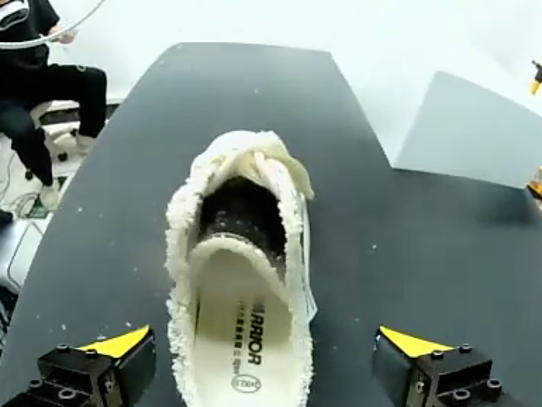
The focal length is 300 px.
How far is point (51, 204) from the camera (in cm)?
113.7
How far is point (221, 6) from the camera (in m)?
1.13
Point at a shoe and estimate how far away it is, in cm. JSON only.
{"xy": [242, 307], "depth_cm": 19.1}
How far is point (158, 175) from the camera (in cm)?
29.6
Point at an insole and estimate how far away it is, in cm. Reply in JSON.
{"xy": [245, 368], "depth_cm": 16.7}
